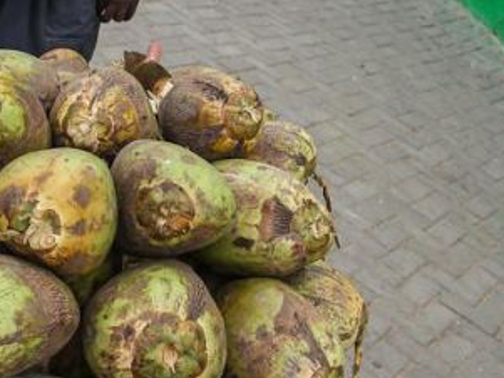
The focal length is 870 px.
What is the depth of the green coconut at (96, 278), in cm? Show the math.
Endpoints: (74, 295), (122, 257)
Real size ≈ 12.6 cm
Apparent size = √((122 − 74)² + (295 − 257)²) = 61 px
Depth = focal length × real size ÷ apparent size = 870 × 12.6 ÷ 61 = 179.7 cm
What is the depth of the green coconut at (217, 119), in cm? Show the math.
Endpoints: (164, 92), (256, 138)
Real size ≈ 23.1 cm
Apparent size = √((256 − 164)² + (138 − 92)²) = 103 px
Depth = focal length × real size ÷ apparent size = 870 × 23.1 ÷ 103 = 195.1 cm
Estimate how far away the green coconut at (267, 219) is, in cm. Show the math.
Endpoints: (199, 255), (326, 254)
Real size ≈ 26.7 cm
Apparent size = √((326 − 199)² + (255 − 254)²) = 127 px
Depth = focal length × real size ÷ apparent size = 870 × 26.7 ÷ 127 = 182.9 cm
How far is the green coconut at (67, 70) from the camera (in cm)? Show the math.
Endpoints: (55, 48), (75, 79)
Real size ≈ 9.5 cm
Apparent size = √((75 − 55)² + (79 − 48)²) = 37 px
Depth = focal length × real size ÷ apparent size = 870 × 9.5 ÷ 37 = 223.4 cm
